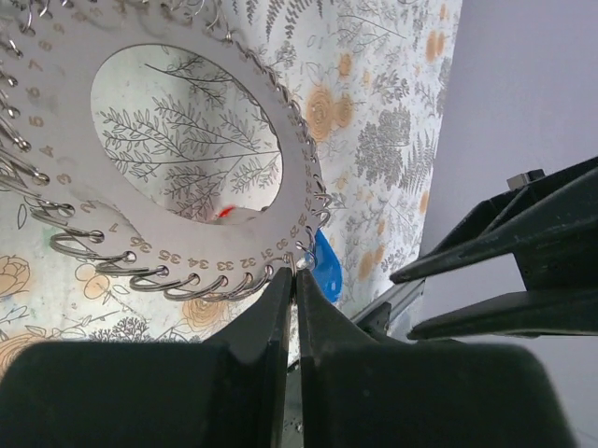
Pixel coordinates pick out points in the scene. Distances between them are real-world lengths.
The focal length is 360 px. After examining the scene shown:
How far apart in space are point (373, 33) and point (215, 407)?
0.381m

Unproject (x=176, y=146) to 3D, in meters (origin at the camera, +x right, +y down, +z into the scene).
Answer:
(-0.068, -0.045, 0.196)

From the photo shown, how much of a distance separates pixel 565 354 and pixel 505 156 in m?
0.356

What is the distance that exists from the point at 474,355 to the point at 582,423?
816 mm

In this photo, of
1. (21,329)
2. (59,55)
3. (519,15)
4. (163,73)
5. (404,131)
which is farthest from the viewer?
(519,15)

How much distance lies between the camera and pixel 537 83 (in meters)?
0.573

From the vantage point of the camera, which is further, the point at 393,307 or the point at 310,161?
the point at 393,307

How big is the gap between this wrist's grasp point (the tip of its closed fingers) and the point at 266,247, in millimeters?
16

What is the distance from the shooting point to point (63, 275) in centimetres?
16.2

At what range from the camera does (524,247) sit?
135 mm

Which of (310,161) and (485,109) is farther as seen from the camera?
(485,109)

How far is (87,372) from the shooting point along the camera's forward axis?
3.3cm

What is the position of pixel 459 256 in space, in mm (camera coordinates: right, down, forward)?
(61, 11, 139)

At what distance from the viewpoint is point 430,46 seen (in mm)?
480

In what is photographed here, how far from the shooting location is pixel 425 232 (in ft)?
2.364

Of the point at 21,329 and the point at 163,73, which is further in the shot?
the point at 163,73

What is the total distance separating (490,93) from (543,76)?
77mm

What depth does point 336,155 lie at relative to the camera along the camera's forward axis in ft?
1.114

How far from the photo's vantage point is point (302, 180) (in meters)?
0.182

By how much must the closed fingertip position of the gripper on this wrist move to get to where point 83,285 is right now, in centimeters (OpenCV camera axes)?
(-10.0, 0.8, 2.2)

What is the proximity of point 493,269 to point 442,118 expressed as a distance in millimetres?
293

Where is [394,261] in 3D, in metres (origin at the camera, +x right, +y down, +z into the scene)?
(0.142, 0.050, 0.553)

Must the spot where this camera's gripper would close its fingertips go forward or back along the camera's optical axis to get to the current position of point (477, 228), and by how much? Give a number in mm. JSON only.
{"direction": "forward", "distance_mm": 30}

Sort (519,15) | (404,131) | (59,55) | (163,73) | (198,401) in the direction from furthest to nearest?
1. (519,15)
2. (404,131)
3. (163,73)
4. (59,55)
5. (198,401)

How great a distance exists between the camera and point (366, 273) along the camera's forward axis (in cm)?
46.8

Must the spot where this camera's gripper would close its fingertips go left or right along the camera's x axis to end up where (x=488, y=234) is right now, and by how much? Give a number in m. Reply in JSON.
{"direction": "right", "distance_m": 0.076}

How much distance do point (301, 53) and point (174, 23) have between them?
0.112 metres
